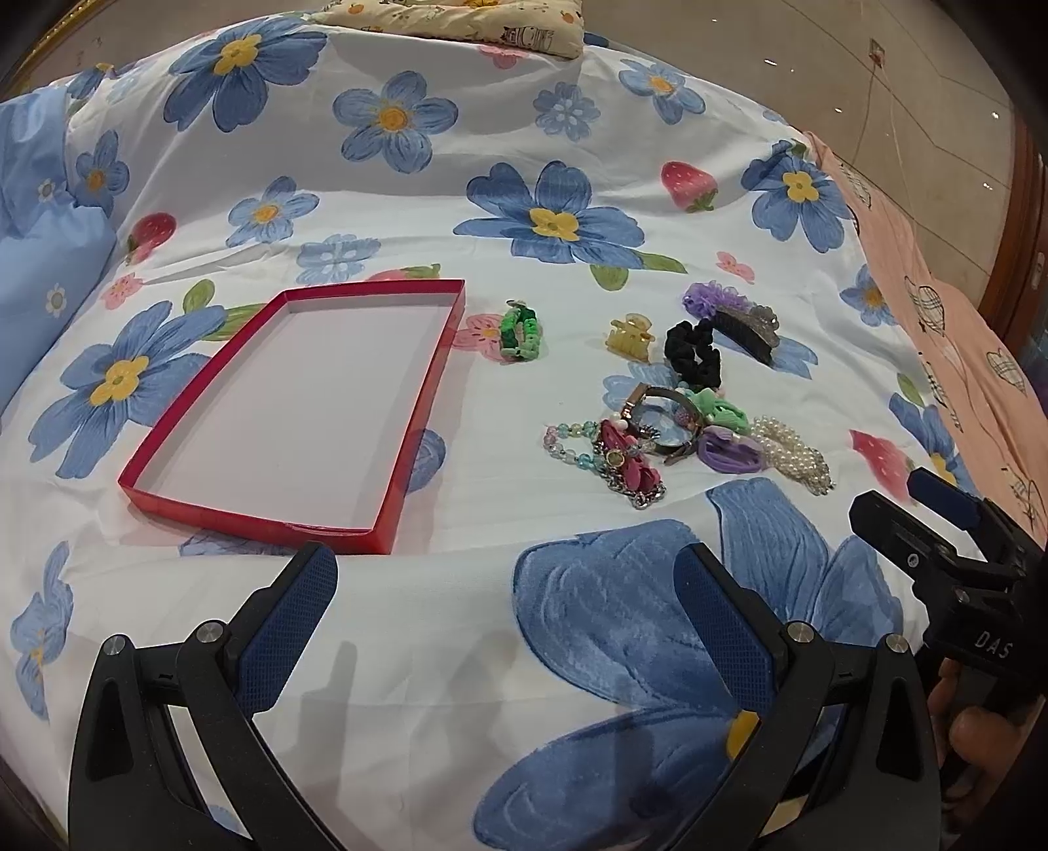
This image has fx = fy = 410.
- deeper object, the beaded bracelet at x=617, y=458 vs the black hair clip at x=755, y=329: The black hair clip.
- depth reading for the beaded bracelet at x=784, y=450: 27.0cm.
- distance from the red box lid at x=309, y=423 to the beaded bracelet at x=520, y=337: 18.6cm.
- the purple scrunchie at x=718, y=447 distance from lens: 25.7cm.
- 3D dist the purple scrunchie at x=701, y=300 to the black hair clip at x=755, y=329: 7.9cm.
